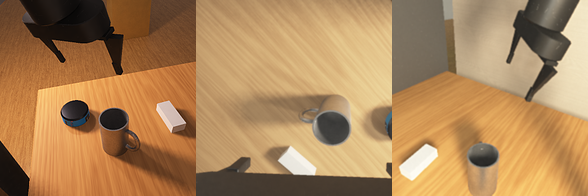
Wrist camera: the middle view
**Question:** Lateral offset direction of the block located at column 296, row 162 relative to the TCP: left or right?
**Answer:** Left

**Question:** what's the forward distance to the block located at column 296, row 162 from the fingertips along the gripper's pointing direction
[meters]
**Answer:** Approximately 0.308 meters

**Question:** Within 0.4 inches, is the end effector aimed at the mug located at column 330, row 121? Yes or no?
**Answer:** No

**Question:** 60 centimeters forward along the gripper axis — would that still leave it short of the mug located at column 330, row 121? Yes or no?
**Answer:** No

